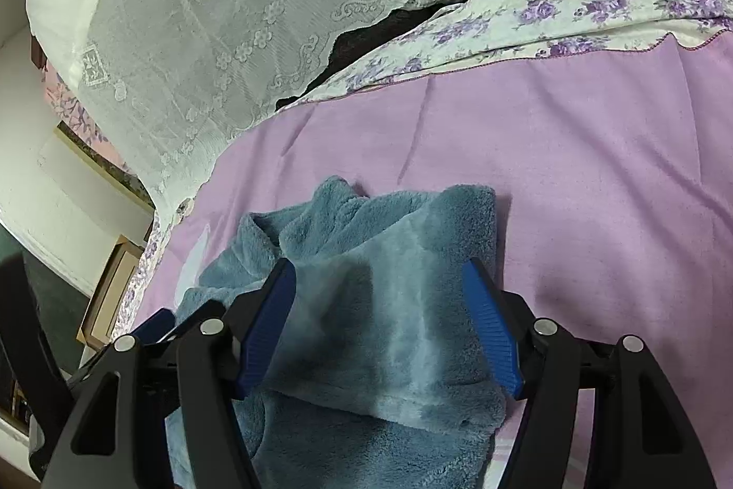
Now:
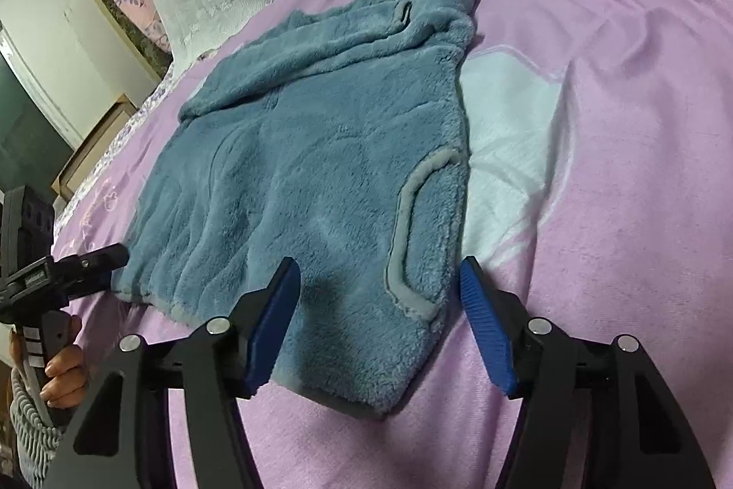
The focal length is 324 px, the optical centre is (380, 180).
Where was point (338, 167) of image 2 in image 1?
out of view
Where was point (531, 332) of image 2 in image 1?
on the gripper
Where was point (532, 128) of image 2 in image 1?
out of view
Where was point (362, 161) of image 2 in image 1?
out of view
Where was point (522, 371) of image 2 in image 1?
on the gripper
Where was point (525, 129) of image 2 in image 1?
out of view
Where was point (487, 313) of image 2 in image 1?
on the gripper
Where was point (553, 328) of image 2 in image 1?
on the gripper
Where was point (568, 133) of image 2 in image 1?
out of view
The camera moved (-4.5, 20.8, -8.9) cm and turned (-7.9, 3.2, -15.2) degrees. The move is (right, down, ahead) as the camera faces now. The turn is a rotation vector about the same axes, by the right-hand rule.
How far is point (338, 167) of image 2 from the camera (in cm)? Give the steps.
Same point in image 1: out of view, so can't triangulate
Depth ≈ 16.9 cm
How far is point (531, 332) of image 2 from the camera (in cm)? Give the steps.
Same point in image 1: it moves with the camera, so can't triangulate
Depth ≈ 6.9 cm
